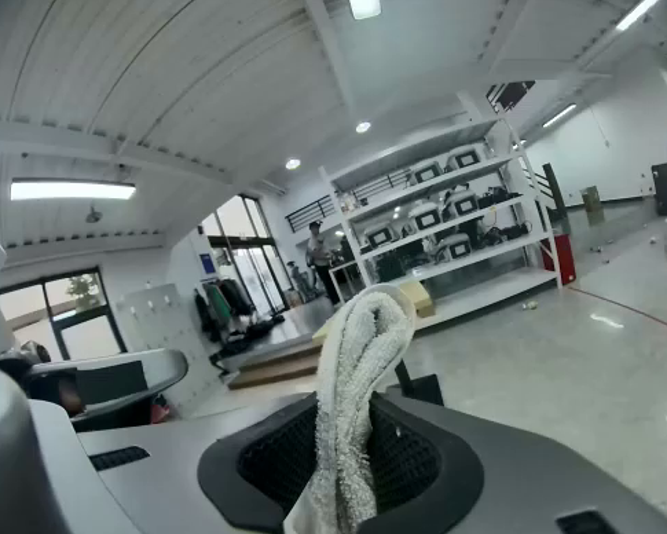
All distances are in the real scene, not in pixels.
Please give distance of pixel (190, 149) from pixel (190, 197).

roughly 1.03 meters

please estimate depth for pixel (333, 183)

Approximately 2.16 meters.

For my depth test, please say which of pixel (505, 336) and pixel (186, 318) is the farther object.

Pixel (186, 318) is further.

